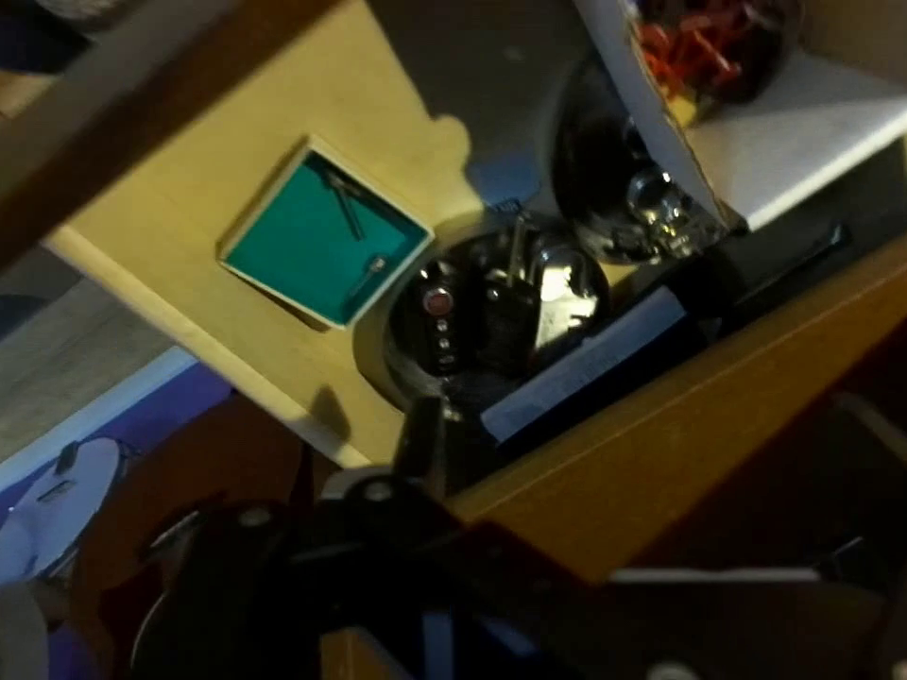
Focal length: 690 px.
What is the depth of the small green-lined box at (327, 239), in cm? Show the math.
True span ≈ 7.1 cm
Endpoints: (281, 300), (369, 185)
Span in pixels = √((369 − 281)² + (300 − 185)²) = 145 px
Distance from the camera = focal length × true span / span in pixels = 690 × 7.1 / 145 = 33.8 cm
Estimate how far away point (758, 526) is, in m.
0.366
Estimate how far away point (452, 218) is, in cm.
34.0
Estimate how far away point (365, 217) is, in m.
0.327
